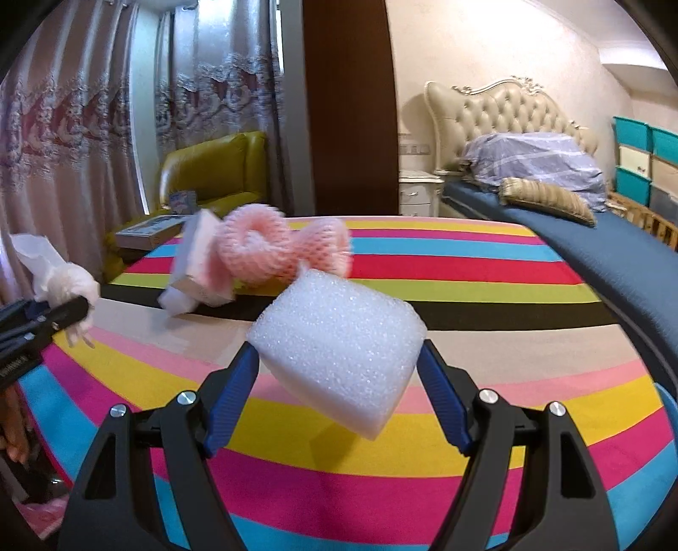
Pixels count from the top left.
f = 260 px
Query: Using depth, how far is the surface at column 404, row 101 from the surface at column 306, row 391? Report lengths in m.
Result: That's roughly 1.989 m.
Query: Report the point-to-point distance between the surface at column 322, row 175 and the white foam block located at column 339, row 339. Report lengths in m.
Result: Around 0.709 m.
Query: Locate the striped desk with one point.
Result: column 466, row 263
